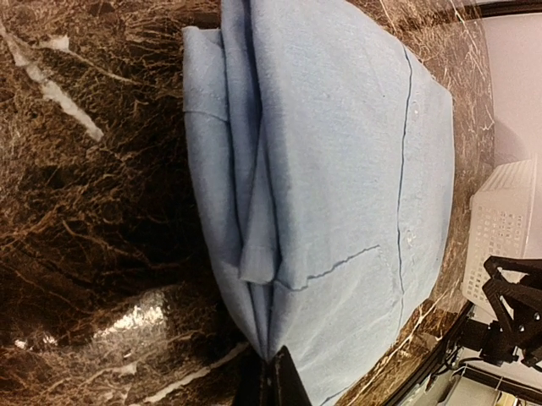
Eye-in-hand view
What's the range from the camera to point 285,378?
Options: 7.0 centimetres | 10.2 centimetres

7.0 centimetres

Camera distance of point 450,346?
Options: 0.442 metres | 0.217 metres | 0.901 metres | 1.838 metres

0.442 metres

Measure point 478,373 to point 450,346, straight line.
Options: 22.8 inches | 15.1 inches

15.1 inches

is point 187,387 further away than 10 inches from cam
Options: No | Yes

No

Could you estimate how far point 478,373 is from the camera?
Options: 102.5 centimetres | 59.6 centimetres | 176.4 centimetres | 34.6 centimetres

59.6 centimetres

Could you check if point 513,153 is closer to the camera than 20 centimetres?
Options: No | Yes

No

